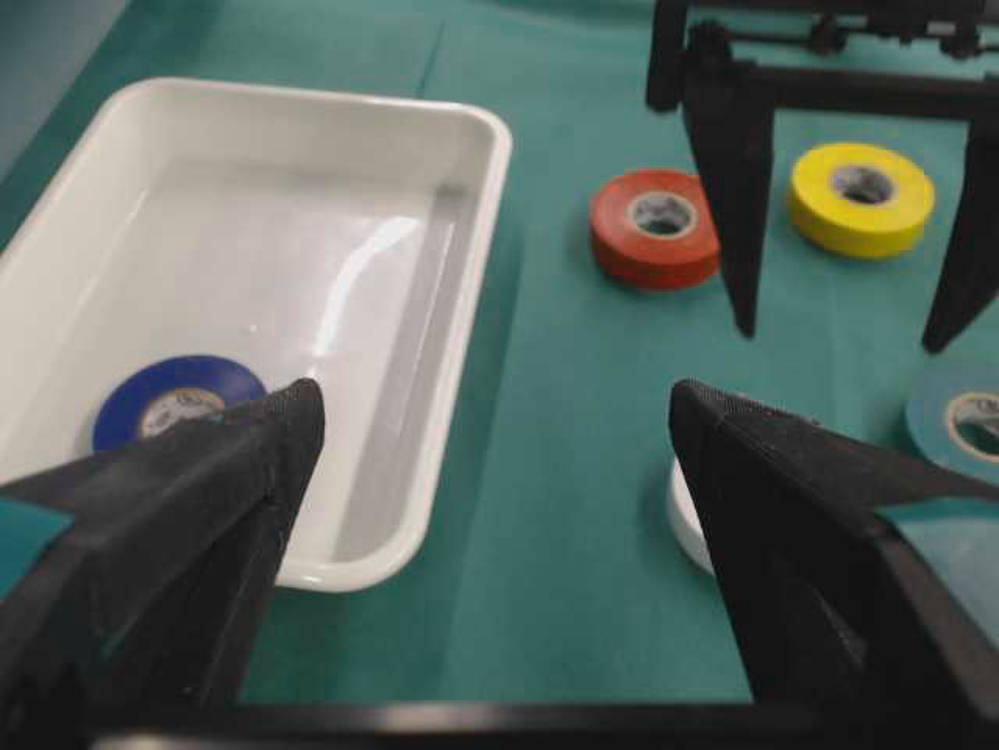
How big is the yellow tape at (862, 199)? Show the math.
Real span: about 7.2 cm
Opposite edges: (791, 184), (928, 218)
Span in pixels = sqrt((928 - 791)^2 + (218 - 184)^2) = 141 px
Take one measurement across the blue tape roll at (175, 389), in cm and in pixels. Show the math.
Real span: about 6.7 cm
Opposite edges: (95, 420), (244, 367)
Span in pixels = sqrt((244 - 95)^2 + (420 - 367)^2) = 158 px
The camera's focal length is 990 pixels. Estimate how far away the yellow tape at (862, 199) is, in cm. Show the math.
Depth = focal length * real span / span in pixels = 990 * 7.2 / 141 = 50.6 cm
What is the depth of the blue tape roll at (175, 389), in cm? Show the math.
Depth = focal length * real span / span in pixels = 990 * 6.7 / 158 = 42.0 cm
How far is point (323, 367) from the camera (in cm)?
47.6
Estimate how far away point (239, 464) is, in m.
0.126
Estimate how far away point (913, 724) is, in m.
0.087
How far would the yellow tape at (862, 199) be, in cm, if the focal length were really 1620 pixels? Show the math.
Depth = focal length * real span / span in pixels = 1620 * 7.2 / 141 = 82.7 cm
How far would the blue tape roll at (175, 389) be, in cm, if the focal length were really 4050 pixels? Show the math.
Depth = focal length * real span / span in pixels = 4050 * 6.7 / 158 = 171.7 cm
